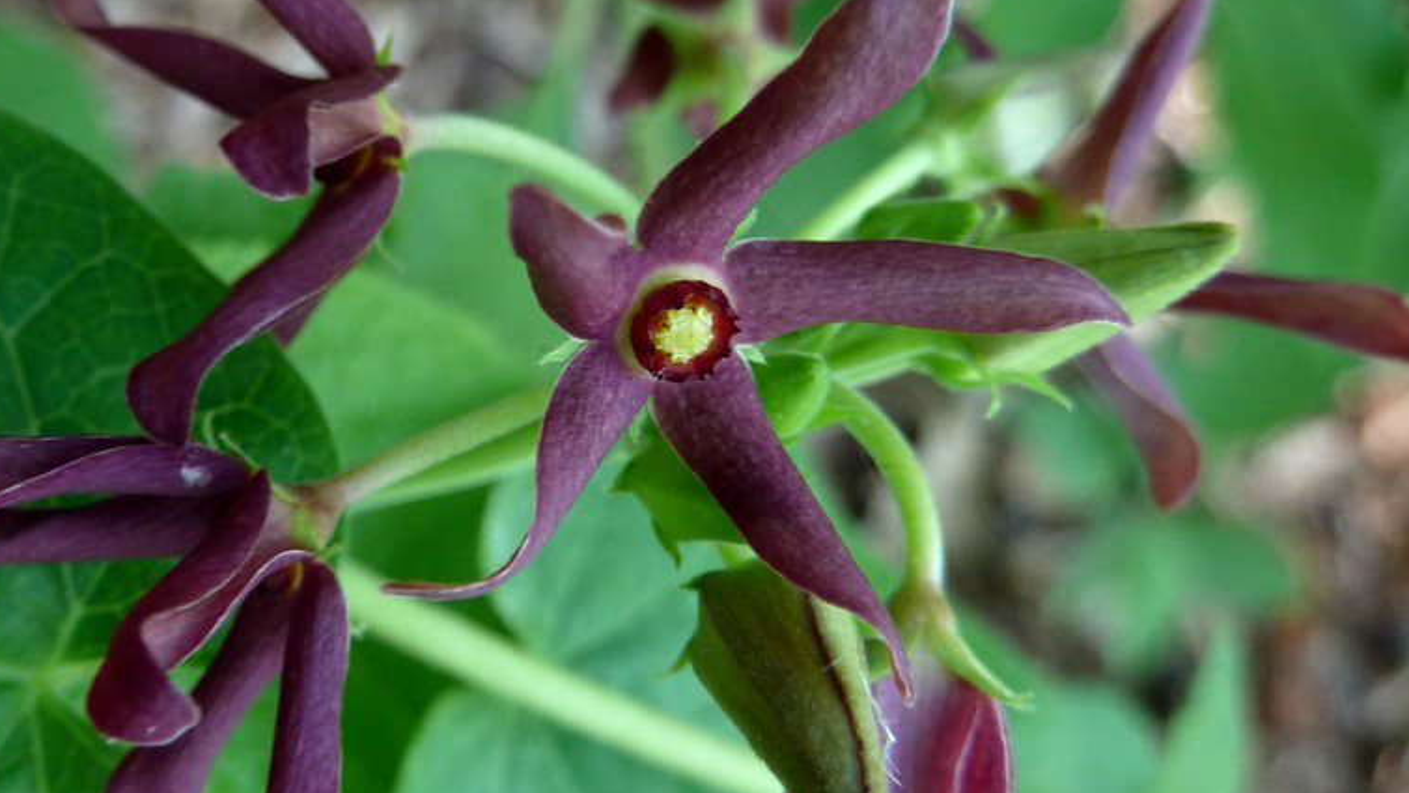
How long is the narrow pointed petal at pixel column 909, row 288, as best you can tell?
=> Approximately 1.2 cm.
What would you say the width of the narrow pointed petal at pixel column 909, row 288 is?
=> Probably around 0.3 cm.
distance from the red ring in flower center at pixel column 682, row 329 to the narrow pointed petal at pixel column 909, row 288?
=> That's roughly 0.7 cm.
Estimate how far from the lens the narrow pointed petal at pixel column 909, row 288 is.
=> It's about 7.3 cm away.
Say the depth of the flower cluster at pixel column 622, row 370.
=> 7.4 cm.
